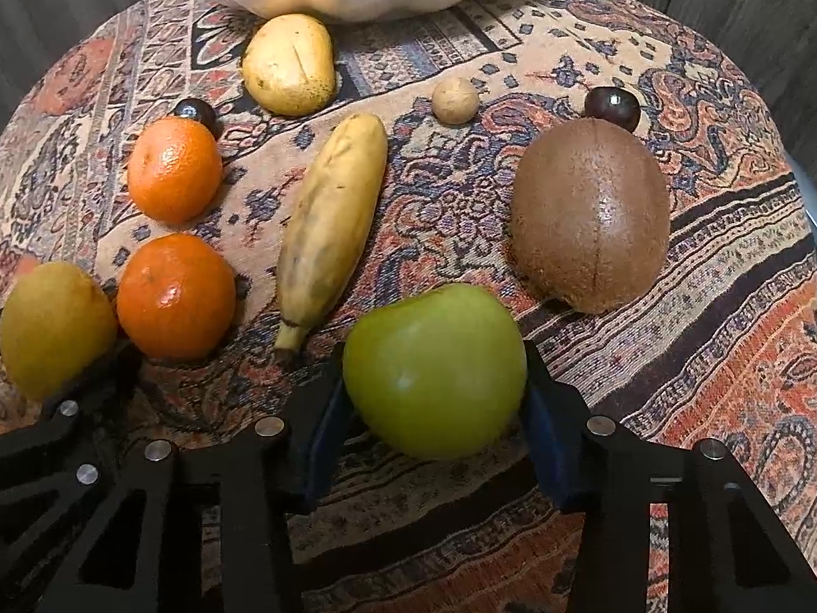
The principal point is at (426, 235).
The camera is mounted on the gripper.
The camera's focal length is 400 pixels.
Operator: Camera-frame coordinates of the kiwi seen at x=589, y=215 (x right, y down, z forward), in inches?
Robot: (1.8, -0.4, 4.2)
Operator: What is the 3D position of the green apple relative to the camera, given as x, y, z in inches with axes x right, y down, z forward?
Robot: (0.0, 1.0, 3.2)
